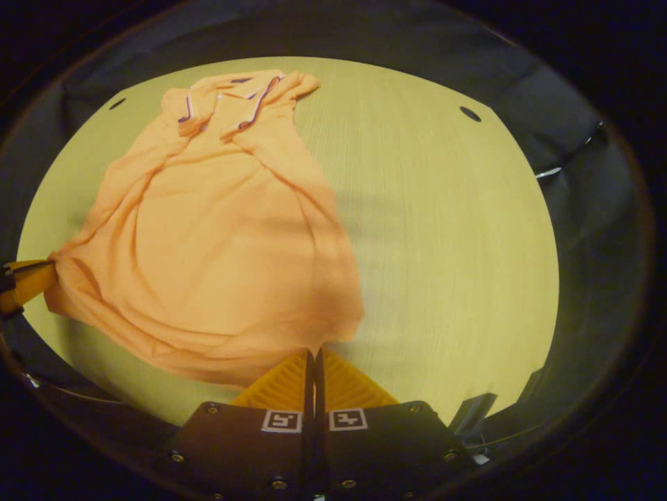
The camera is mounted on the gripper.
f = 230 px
From where the picture was taken, the spot at 467,360 is about 17.6 cm away.
The camera is separated from the spot at 165,351 by 13.1 cm.
Along the camera's viewing axis, the spot at 294,146 is 20.1 cm out.
The distance separating the spot at 242,101 and the spot at 467,360 is roughly 45.8 cm.
